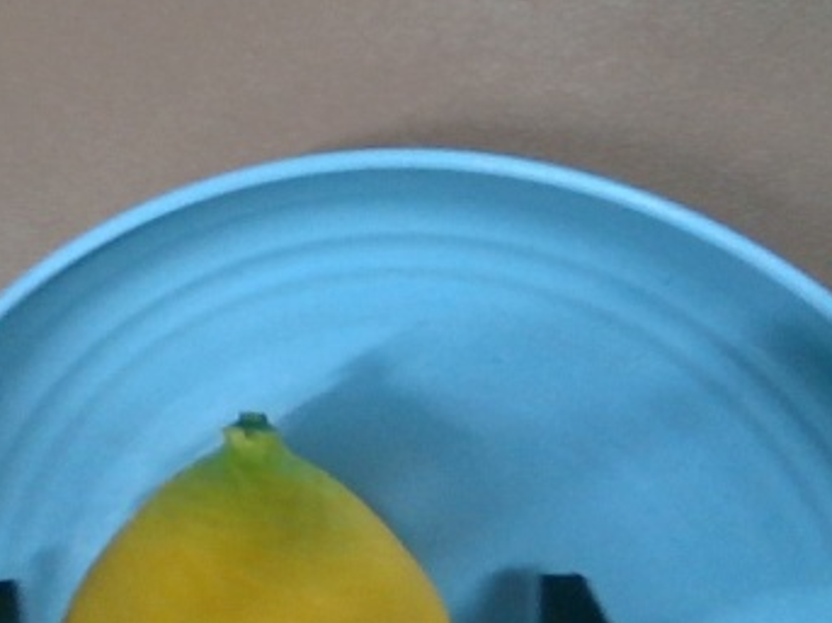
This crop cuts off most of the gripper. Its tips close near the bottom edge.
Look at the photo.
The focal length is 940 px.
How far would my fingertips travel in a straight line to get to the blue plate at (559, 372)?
About 6.3 centimeters.
